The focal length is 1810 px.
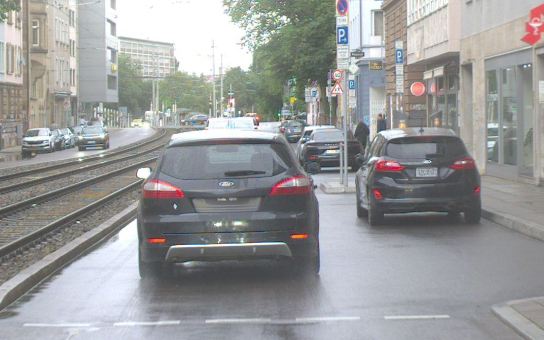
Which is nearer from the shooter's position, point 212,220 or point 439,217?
point 212,220

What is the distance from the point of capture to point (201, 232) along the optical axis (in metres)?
16.8

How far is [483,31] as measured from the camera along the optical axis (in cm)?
5007

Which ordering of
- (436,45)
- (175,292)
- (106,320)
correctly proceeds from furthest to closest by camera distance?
(436,45) > (175,292) > (106,320)

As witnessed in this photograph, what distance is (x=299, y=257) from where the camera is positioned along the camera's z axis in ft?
55.4

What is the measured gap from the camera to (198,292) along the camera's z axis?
53.9ft

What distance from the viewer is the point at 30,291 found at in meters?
16.2

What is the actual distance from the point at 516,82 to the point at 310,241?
88.7ft

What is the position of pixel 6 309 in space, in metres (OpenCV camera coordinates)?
(-2.16, 1.13, 14.66)

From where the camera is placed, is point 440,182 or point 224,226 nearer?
point 224,226

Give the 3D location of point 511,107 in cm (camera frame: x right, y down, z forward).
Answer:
(610, -159, 4604)

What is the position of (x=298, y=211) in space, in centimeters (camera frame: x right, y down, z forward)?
(24, 38, 1680)

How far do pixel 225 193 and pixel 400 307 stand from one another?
8.68 ft

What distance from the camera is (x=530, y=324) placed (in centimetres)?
1291

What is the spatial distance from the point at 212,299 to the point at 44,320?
2984mm

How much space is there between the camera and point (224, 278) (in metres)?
16.9

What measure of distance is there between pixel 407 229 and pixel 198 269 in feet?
30.4

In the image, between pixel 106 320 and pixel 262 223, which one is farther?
pixel 262 223

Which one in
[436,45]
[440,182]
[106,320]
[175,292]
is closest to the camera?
[106,320]

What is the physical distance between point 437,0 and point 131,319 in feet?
153

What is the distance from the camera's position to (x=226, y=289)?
1640 centimetres

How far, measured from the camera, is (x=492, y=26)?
4779 cm

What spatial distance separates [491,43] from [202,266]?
104 ft
